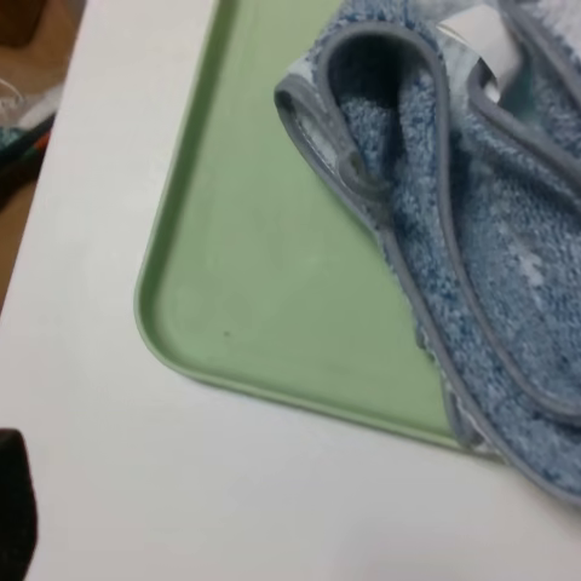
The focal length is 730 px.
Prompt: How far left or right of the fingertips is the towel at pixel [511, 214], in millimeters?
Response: 69 millimeters to the right or so.

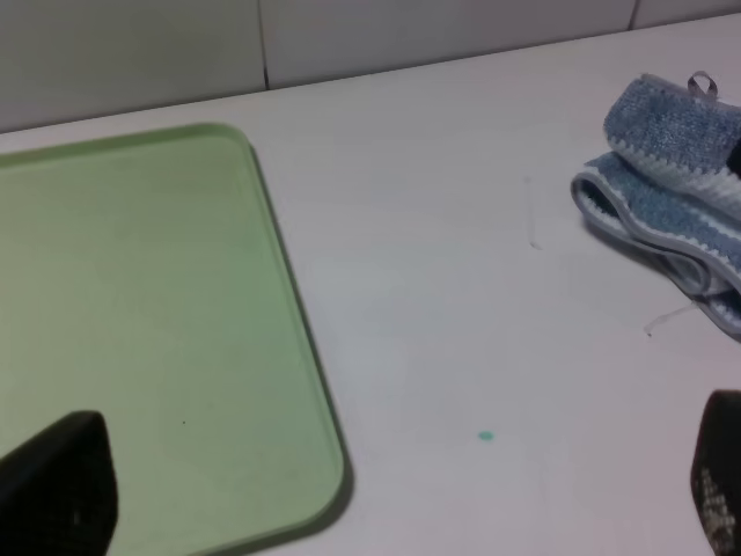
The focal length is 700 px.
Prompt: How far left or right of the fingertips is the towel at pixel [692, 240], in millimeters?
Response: 218 millimeters to the right or so.

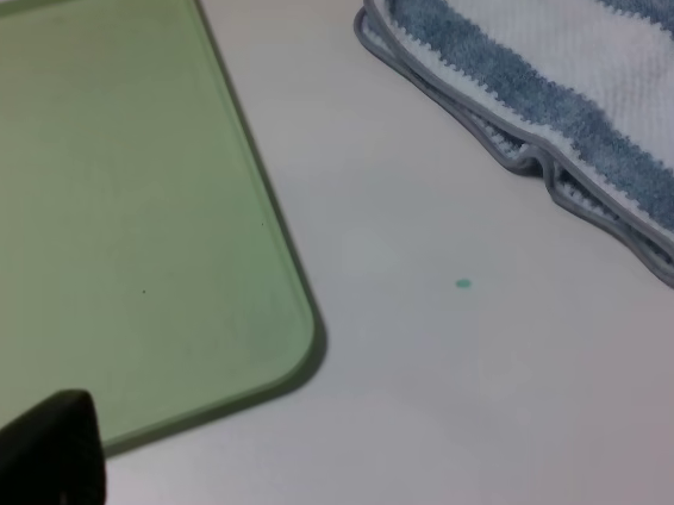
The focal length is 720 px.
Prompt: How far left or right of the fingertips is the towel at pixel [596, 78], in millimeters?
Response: 142 millimeters to the right or so.

